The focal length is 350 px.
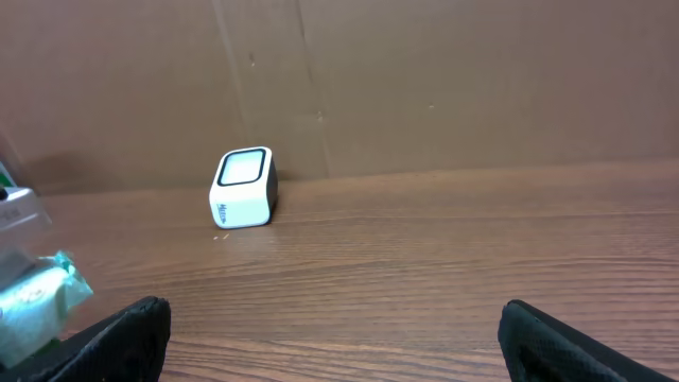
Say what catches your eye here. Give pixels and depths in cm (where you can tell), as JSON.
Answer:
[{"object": "scanner", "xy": [245, 188], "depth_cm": 51.3}, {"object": "teal-and-white packet", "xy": [37, 297]}]

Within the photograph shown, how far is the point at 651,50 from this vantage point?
471mm

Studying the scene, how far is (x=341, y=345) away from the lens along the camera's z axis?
0.31 m

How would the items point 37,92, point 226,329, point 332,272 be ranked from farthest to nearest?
point 37,92
point 332,272
point 226,329

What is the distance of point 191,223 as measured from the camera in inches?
22.54

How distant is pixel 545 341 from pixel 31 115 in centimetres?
100.8

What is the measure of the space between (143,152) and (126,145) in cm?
4.1

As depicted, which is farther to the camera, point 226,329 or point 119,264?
point 119,264

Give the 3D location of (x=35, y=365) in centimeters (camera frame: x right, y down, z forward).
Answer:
(-5.2, 3.0, 5.9)

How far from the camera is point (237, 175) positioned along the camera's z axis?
1.764 feet

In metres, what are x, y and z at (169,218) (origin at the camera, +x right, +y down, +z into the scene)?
(-0.294, 0.050, 0.603)

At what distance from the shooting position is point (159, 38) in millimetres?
611

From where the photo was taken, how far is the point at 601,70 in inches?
19.47

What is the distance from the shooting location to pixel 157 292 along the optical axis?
1.375 feet

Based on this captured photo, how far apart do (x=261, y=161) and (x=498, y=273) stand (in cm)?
37.3

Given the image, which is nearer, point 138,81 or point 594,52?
point 594,52

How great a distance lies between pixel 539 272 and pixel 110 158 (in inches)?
32.81

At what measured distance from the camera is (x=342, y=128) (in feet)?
2.02
